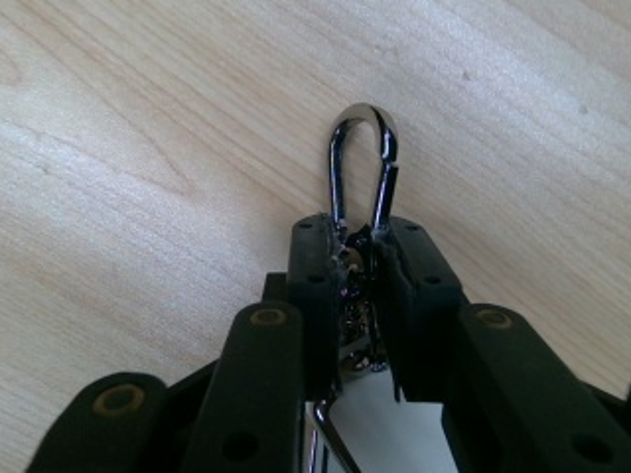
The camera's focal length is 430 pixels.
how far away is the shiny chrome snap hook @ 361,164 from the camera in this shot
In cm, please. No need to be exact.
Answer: 11
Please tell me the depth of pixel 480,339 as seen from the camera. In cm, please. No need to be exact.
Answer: 7
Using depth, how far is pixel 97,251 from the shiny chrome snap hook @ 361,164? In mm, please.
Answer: 72
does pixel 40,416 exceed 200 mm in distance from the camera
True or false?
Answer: false
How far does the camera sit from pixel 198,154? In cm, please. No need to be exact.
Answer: 11
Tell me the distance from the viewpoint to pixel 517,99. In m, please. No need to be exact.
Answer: 0.11
